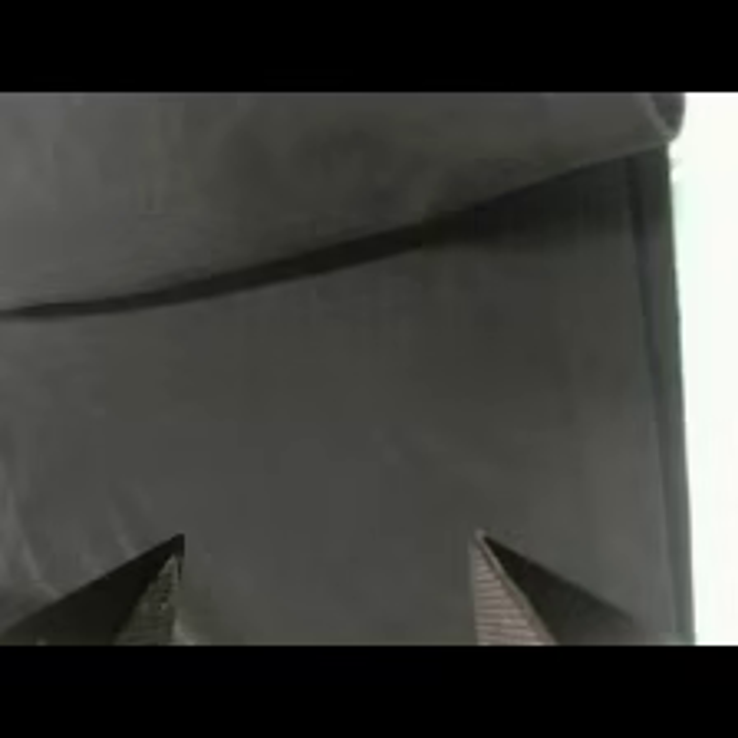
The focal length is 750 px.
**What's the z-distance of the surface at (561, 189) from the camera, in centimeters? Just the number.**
19.3

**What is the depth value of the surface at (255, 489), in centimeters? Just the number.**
30.5

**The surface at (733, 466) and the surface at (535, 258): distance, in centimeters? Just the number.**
7.2

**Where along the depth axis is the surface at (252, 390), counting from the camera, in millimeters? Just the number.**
287

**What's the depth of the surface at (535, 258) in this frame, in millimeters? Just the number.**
203

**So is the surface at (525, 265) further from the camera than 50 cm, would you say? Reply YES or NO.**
NO

